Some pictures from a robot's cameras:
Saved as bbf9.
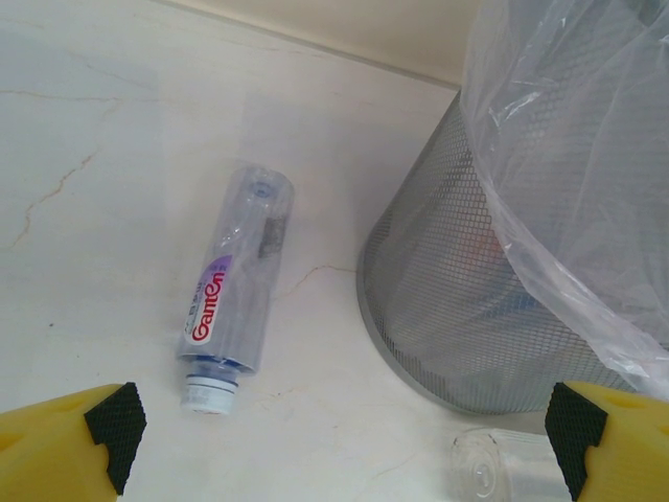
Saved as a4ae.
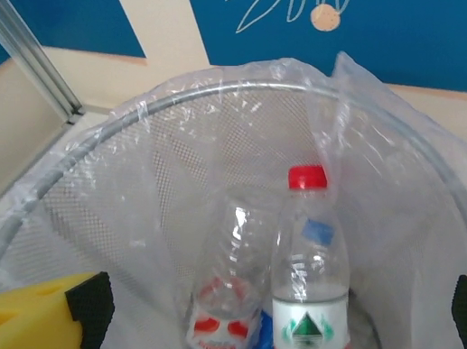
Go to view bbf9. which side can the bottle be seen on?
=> left
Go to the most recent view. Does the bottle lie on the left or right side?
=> right
